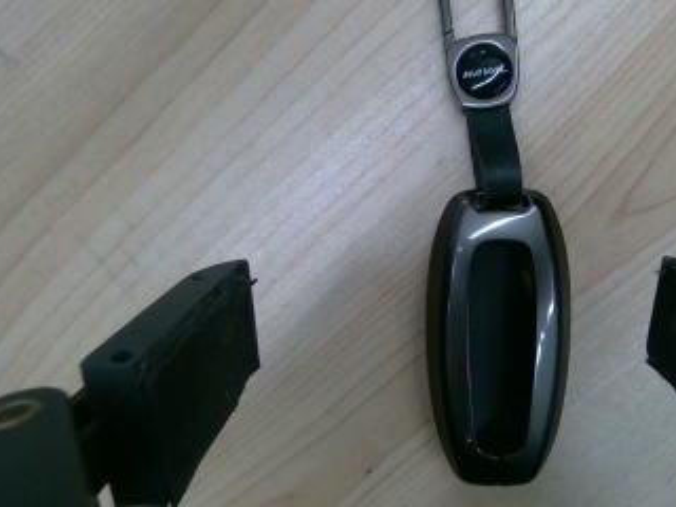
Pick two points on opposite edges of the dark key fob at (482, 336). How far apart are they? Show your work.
Physical size ≈ 3.8 cm
Opposite edges: (427, 336), (567, 336)
Size in the image = 567 - 427 = 140 px
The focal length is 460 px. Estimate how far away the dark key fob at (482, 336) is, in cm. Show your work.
Depth = focal length * physical size / size in the image = 460 * 3.8 / 140 = 12.5 cm
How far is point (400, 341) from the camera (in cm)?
14.8
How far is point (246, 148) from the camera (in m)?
0.144
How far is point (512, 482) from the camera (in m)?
0.134
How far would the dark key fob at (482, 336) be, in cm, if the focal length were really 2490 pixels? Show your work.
Depth = focal length * physical size / size in the image = 2490 * 3.8 / 140 = 67.6 cm
